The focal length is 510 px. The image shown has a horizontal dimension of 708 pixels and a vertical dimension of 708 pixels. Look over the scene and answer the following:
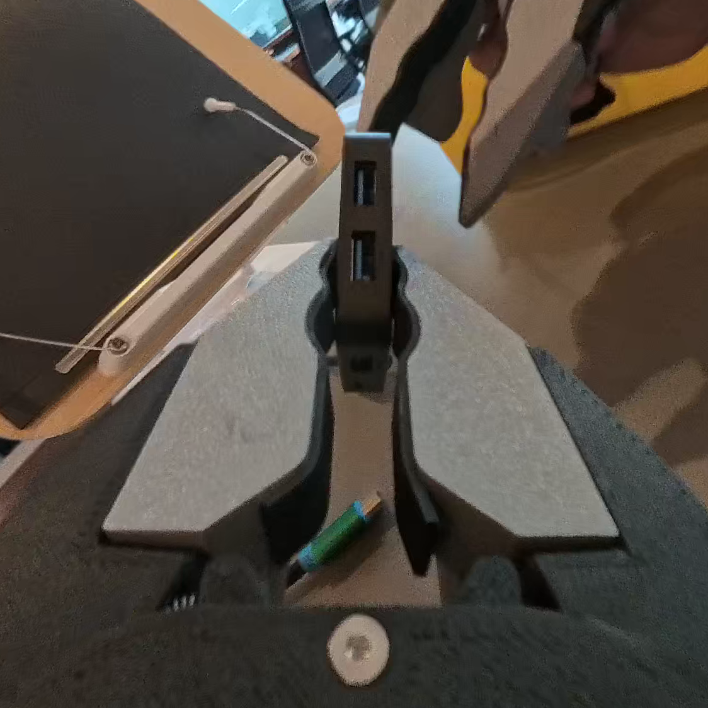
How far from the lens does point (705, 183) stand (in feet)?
0.818

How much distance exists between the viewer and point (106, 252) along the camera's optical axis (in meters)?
0.328

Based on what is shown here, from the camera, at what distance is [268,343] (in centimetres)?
9.6

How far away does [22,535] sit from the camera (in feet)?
0.222

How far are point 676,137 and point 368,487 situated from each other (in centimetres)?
27.0

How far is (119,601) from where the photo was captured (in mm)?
62

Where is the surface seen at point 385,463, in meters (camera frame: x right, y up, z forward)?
(0.015, -0.050, 0.251)

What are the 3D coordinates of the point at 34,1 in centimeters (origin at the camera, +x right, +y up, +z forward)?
(-24.8, 27.5, 36.9)

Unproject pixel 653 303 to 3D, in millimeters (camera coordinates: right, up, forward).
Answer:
(133, 24, 220)

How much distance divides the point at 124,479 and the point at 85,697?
0.028 meters

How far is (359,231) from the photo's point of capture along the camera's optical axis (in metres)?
0.118

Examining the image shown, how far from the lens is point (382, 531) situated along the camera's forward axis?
22.6 cm

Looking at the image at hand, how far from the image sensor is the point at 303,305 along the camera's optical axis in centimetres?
10.5

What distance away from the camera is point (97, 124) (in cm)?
35.1

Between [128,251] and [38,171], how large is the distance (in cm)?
8.2
